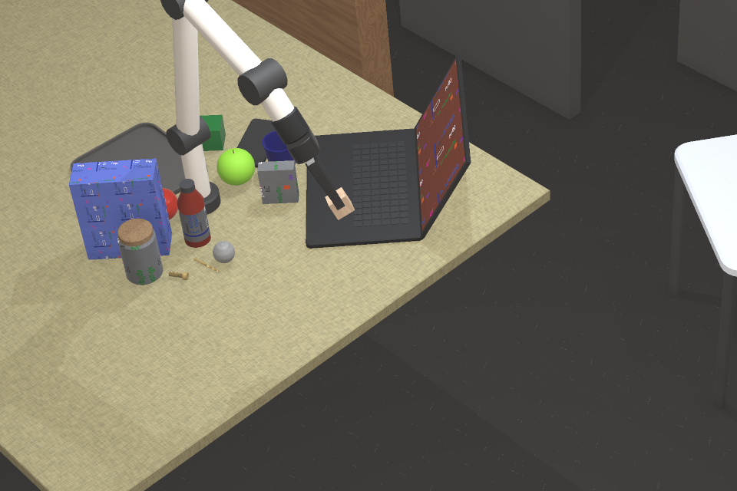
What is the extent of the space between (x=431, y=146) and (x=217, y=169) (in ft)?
1.480

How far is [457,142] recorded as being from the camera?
339.9 cm

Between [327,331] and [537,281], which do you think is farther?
[537,281]

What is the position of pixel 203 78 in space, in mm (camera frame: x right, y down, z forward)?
(-375, -381, 3909)

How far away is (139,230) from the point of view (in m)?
3.359

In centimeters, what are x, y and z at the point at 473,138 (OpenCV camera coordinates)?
(29.0, -29.7, 475.2)

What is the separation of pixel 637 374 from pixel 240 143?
1110 millimetres

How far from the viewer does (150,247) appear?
3.363 meters

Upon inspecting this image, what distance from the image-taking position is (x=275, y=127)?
10.069 feet

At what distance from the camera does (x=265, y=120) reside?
12.356 feet

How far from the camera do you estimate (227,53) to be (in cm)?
307.2

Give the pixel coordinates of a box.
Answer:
(278, 182)

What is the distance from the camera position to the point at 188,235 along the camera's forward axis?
347.0 centimetres

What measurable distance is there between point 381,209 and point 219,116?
45.2cm

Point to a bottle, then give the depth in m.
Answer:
[193,215], 3.430 m

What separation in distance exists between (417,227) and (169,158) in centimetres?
60.0

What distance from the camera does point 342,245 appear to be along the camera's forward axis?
11.332ft

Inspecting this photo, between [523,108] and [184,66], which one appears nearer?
[184,66]

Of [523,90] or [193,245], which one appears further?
[523,90]
